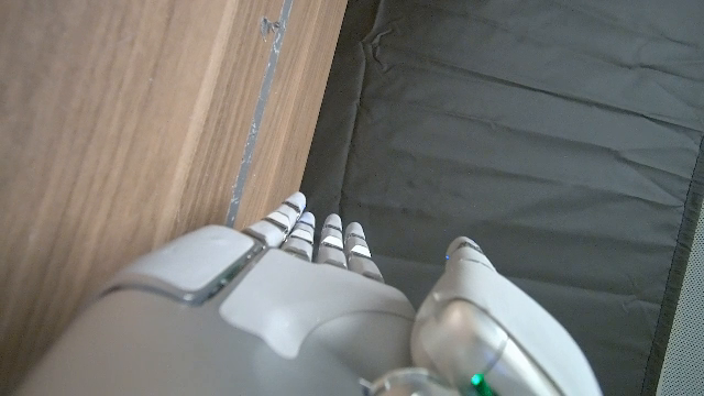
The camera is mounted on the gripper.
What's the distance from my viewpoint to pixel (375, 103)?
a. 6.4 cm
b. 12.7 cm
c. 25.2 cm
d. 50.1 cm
d
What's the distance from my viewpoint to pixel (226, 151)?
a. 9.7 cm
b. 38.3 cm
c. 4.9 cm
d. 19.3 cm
d
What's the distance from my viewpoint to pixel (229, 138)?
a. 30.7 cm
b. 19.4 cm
b
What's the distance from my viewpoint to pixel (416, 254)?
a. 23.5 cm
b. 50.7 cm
b
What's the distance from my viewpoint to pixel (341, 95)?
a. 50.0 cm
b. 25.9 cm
a
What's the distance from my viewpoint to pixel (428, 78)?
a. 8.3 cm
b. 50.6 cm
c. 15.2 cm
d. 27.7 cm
b
